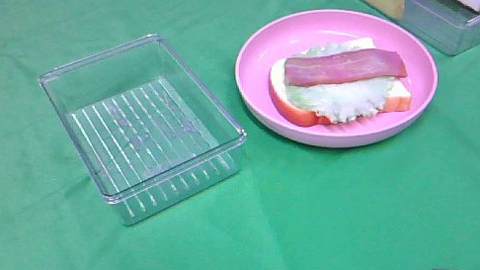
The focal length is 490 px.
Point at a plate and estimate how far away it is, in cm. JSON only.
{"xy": [293, 33], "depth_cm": 57.7}
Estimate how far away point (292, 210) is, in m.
0.436
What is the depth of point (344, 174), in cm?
46.1
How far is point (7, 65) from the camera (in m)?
0.577
